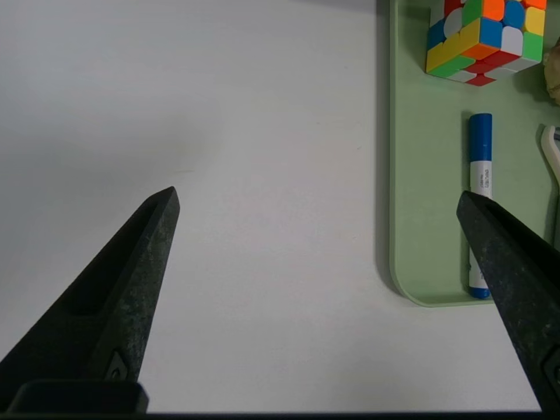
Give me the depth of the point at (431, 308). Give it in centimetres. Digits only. 29.0
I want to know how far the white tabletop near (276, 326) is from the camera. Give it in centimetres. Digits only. 25.7
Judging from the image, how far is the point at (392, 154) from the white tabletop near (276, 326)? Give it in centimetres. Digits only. 14.9
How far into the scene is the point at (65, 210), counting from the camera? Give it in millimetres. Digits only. 227
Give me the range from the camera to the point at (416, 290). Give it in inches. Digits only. 11.2
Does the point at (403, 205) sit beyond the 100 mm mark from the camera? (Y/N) Y.
